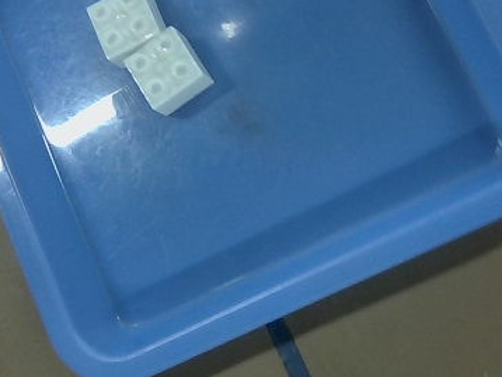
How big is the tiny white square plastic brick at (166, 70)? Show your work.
Physical span ≈ 3.6 cm
Opposite edges: (148, 43), (187, 101)
Apparent span = sqrt((187 - 148)^2 + (101 - 43)^2) = 70 px
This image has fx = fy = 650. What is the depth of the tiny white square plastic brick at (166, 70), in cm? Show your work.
Distance from the camera = focal length * physical span / apparent span = 650 * 3.6 / 70 = 33.4 cm
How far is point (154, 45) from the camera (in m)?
0.33
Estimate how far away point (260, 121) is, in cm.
33.9
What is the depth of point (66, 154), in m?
0.36
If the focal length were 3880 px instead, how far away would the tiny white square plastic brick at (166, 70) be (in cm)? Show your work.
Distance from the camera = focal length * physical span / apparent span = 3880 * 3.6 / 70 = 199.5 cm
